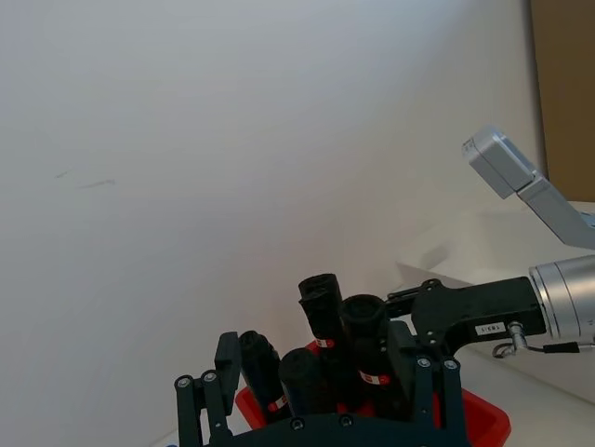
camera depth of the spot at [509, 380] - 407 mm.
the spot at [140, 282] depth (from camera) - 469 mm.
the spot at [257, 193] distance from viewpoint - 528 mm.
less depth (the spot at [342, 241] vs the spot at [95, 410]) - The spot at [95, 410].
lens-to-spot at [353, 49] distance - 571 mm.
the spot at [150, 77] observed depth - 452 mm.
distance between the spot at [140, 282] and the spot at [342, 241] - 307 mm.
